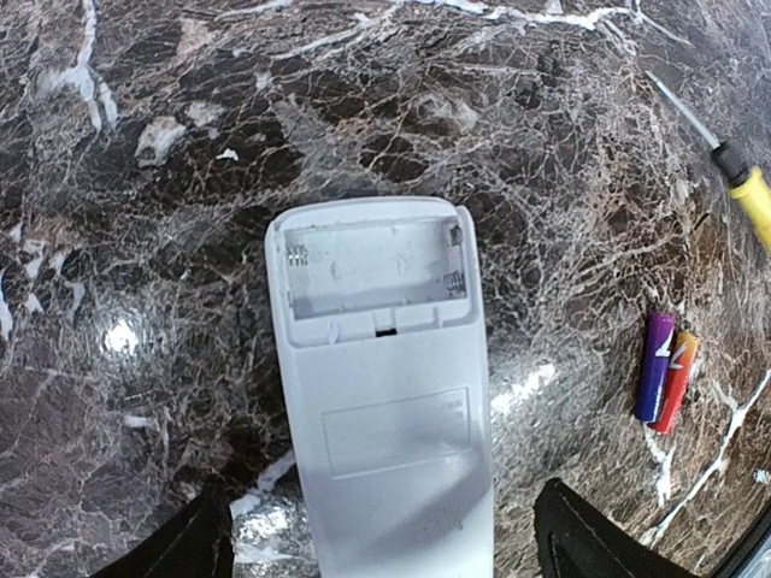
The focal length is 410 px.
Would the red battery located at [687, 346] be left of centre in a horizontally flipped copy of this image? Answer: yes
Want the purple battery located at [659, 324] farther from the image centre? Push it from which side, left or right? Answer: left
